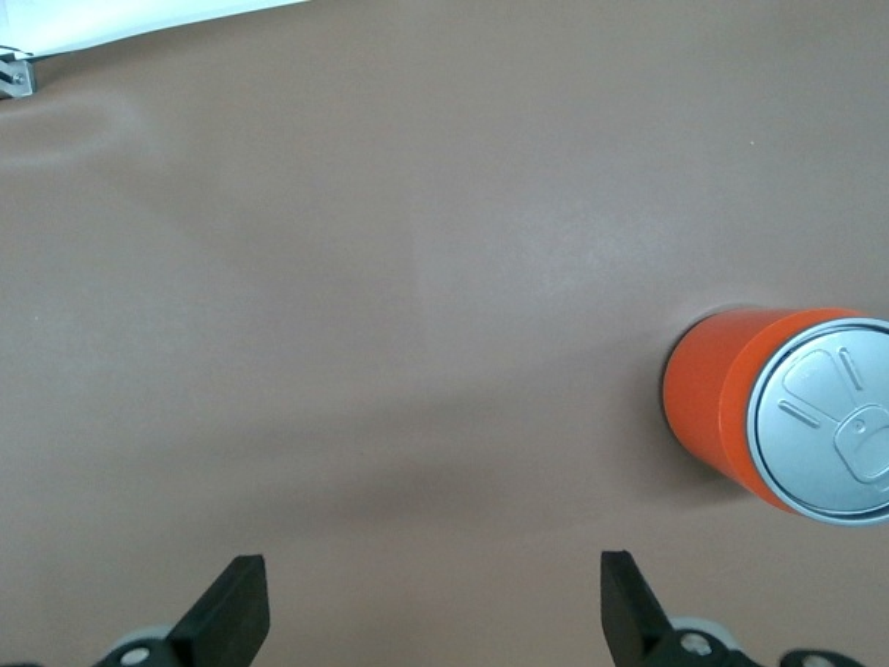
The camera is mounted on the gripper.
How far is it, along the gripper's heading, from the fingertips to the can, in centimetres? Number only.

27.3

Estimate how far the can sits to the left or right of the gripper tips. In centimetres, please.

27.6 to the right

